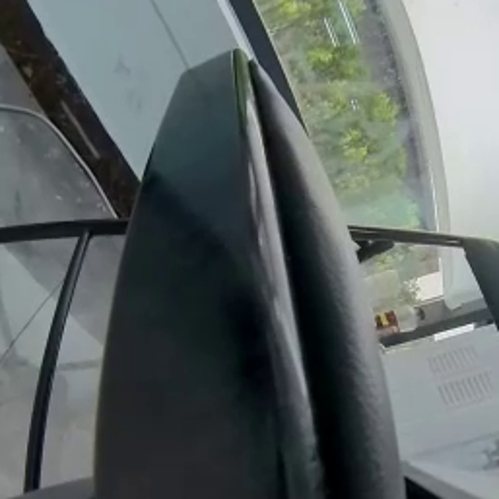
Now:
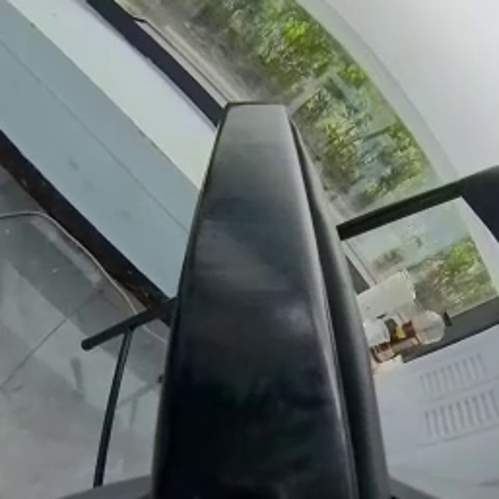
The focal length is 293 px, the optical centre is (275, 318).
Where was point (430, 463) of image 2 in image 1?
[444, 424]
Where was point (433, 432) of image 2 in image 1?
[444, 401]
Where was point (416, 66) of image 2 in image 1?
[453, 104]
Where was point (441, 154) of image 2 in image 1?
[443, 179]
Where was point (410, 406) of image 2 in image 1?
[420, 381]
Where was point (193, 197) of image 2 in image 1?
hidden
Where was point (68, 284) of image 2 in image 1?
[71, 217]
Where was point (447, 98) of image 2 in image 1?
[465, 137]
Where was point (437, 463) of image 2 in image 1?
[450, 424]
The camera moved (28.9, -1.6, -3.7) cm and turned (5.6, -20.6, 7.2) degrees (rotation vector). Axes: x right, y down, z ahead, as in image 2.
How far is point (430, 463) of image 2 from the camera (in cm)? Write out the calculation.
Same point in image 1: (444, 424)
Lens distortion: too large to triangulate
Estimated depth: about 38.0 cm
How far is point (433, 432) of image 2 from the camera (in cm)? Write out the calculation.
Same point in image 1: (444, 401)
Lens distortion: too large to triangulate
Estimated depth: about 40.5 cm
